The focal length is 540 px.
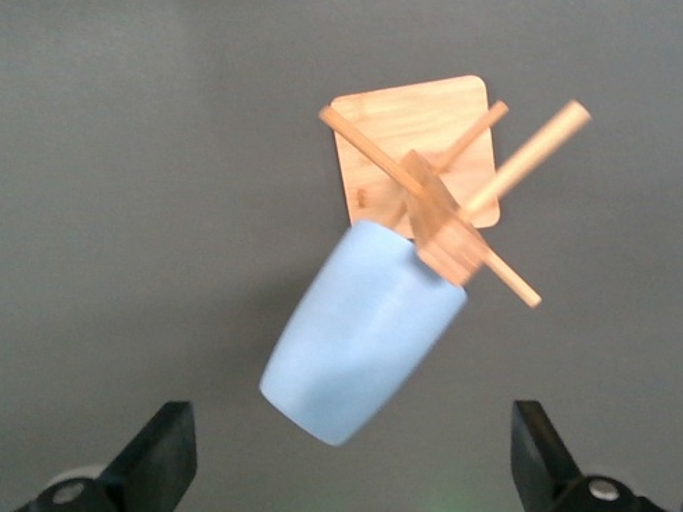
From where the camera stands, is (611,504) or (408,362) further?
(408,362)

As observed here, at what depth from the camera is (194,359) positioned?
0.657 metres

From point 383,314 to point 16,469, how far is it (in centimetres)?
65.6

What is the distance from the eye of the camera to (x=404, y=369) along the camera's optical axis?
0.932 feet

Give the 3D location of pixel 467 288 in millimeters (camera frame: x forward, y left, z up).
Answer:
(614, -144, -37)

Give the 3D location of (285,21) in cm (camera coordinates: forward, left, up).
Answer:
(54.6, 5.7, 24.0)

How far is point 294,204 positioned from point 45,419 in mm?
411

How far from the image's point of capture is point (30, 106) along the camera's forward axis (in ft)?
1.922

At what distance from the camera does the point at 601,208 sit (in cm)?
58.0

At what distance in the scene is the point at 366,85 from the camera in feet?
1.832

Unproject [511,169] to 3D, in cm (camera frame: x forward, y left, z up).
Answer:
(25.2, -8.2, 4.1)

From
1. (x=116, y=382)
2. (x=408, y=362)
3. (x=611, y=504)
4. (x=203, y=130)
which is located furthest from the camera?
(x=116, y=382)

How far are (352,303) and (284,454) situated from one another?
0.471 metres

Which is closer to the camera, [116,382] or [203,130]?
[203,130]

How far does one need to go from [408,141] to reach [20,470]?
0.629 meters

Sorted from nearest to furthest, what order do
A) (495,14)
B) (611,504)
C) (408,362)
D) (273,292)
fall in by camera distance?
(611,504) < (408,362) < (495,14) < (273,292)

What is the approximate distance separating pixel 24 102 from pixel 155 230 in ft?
0.621

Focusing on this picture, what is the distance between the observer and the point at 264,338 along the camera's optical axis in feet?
2.116

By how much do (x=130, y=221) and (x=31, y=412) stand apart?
279 millimetres

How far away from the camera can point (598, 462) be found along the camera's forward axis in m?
0.667

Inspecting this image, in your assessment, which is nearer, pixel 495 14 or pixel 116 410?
pixel 495 14

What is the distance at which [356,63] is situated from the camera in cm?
55.3

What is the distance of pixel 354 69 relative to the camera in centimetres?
55.4
